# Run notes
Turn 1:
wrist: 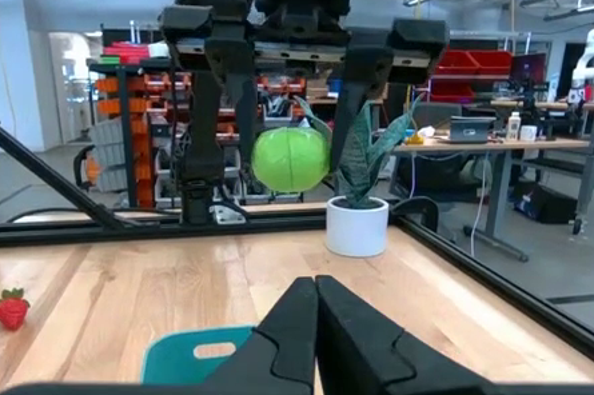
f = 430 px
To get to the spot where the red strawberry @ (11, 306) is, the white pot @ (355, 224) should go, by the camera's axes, 41.0 centimeters left, 8.7 centimeters down and 18.1 centimeters back.
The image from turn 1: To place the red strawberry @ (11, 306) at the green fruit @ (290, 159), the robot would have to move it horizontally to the right in the image.
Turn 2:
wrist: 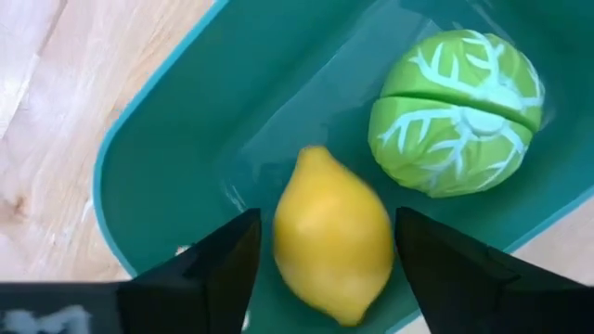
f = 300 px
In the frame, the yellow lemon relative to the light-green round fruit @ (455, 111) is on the left.
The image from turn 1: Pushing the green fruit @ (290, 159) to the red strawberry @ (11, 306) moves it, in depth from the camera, farther
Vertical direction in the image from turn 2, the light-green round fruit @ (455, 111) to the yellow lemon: down.
